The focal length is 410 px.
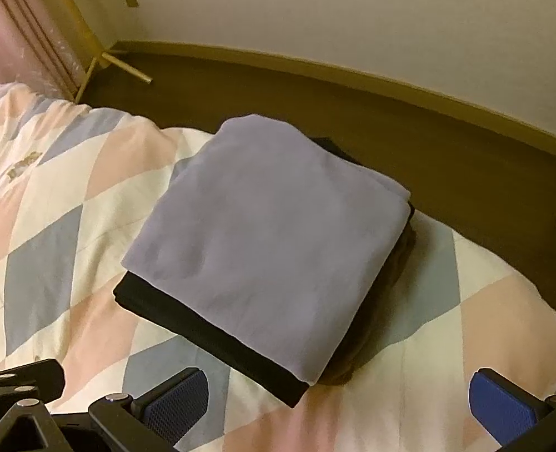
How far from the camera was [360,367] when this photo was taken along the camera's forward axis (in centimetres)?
35.8

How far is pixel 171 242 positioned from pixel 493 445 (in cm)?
33.9

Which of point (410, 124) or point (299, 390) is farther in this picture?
point (410, 124)

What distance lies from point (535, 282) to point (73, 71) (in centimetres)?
207.3

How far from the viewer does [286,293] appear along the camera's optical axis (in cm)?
32.1

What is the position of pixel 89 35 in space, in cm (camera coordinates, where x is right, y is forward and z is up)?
(-90.8, 166.0, 90.7)

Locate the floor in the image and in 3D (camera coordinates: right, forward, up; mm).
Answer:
(533, 212), at (714, 1008, 55)

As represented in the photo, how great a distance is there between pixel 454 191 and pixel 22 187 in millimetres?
1063

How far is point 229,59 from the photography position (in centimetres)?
167.9

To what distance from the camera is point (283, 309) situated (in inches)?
12.37

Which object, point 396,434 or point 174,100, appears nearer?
point 396,434

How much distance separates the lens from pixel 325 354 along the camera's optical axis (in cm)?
29.4

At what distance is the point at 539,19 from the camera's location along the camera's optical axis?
2.673 feet

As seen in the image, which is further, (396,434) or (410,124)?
(410,124)

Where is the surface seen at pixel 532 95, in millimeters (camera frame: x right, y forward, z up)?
(732, 1015, 413)

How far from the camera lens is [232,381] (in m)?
0.38

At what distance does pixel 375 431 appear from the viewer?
0.31 m

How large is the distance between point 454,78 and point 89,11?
177.5cm
